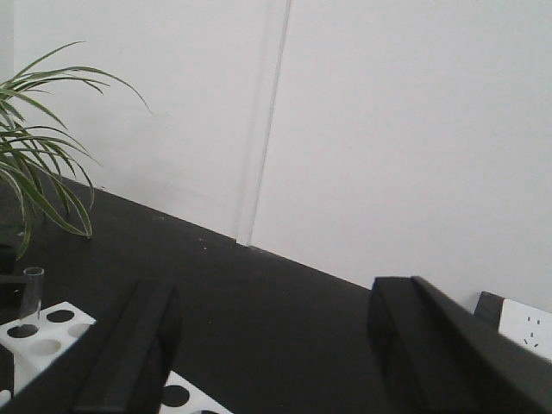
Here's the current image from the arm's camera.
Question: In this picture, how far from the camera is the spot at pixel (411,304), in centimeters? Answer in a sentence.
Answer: From where the picture was taken, the spot at pixel (411,304) is about 10.7 centimeters away.

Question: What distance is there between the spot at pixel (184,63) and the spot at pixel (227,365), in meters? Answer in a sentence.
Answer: Between the spot at pixel (184,63) and the spot at pixel (227,365), the distance is 0.595 meters.

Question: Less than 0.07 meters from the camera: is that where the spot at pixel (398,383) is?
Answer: No.

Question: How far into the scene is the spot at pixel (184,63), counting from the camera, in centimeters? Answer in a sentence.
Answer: Relative to the camera, the spot at pixel (184,63) sits at a depth of 85.6 centimeters.

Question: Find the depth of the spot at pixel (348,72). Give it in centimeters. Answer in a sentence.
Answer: From where the picture was taken, the spot at pixel (348,72) is about 71.8 centimeters away.

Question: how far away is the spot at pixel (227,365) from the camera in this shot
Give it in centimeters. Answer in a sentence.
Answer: The camera sees the spot at pixel (227,365) at a depth of 50.4 centimeters.

